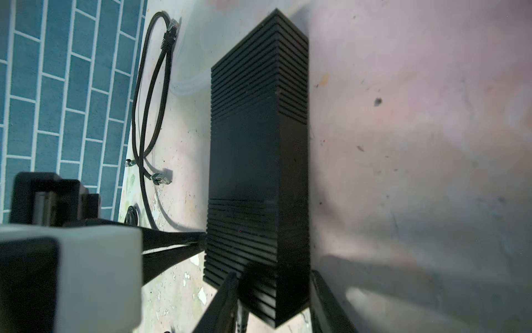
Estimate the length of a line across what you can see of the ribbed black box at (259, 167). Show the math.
Actual size ≈ 14.3 cm
Edges: (255, 314), (265, 18)
Size in the image = √((265 - 255)² + (314 - 18)²) = 296 px
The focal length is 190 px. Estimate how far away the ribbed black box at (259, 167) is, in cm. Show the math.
Distance = focal length × actual size / size in the image = 190 × 14.3 / 296 = 9.2 cm
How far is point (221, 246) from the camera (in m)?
0.116
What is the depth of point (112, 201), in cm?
58.2
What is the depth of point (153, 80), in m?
0.350
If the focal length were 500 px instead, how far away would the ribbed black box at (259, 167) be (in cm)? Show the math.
Distance = focal length × actual size / size in the image = 500 × 14.3 / 296 = 24.2 cm
